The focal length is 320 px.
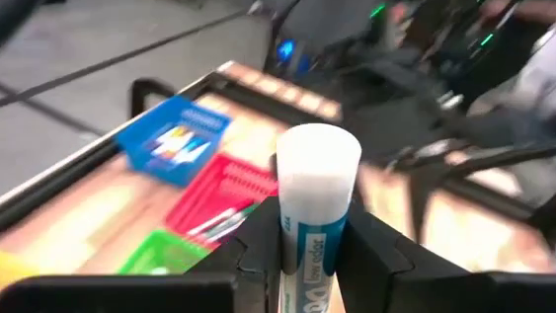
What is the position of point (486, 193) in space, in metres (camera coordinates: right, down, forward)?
(0.422, 0.074, 0.641)

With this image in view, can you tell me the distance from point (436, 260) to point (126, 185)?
451 mm

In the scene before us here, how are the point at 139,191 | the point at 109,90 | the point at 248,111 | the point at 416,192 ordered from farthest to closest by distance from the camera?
the point at 109,90
the point at 248,111
the point at 416,192
the point at 139,191

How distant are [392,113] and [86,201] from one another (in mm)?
385

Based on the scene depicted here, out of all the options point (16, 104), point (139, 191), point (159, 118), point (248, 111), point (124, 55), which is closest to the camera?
point (139, 191)

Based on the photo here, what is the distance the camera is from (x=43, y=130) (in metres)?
1.729

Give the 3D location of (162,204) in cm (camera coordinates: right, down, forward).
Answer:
(-15.7, 6.6, 43.3)

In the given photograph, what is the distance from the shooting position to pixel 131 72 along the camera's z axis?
2.459 metres

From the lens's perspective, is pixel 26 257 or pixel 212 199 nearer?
pixel 26 257

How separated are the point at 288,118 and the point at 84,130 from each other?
63.03 inches

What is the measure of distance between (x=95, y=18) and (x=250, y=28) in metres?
1.717

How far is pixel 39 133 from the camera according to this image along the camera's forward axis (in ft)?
5.580

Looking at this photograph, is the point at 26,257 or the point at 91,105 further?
the point at 91,105

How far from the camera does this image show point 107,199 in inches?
16.36

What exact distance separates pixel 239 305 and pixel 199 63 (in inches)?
119.63

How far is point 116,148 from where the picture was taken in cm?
47.9

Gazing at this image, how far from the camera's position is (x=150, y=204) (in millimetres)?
428

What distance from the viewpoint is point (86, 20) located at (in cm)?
296.3

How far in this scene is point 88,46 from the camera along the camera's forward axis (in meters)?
2.593

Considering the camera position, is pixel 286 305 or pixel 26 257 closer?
pixel 286 305

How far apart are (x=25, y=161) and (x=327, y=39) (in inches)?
72.17

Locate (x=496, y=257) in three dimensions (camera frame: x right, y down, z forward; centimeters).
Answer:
(36.2, 16.7, 52.5)

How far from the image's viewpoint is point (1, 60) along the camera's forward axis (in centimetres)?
213.0
